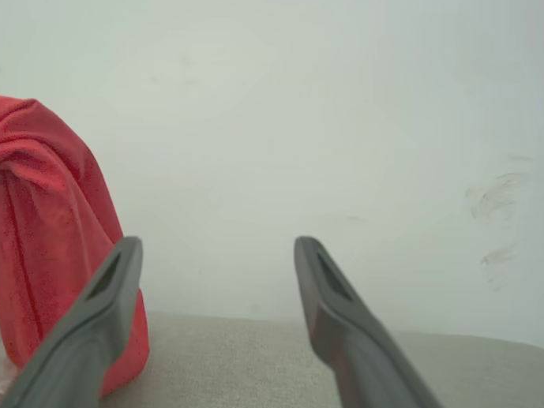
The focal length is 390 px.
is the camera less than 30 centimeters away from the garment at (27, 207)
a) Yes
b) No
Answer: a
is the camera less than 10 centimeters away from point (1, 162)
a) Yes
b) No
Answer: b
is the camera less than 20 centimeters away from point (509, 101)
a) No
b) Yes
Answer: a
is the camera less than 100 centimeters away from point (277, 311)
a) Yes
b) No
Answer: a
is the camera less than 30 centimeters away from point (25, 79)
a) No
b) Yes
Answer: a
is the camera less than 20 centimeters away from point (24, 46)
a) Yes
b) No
Answer: b
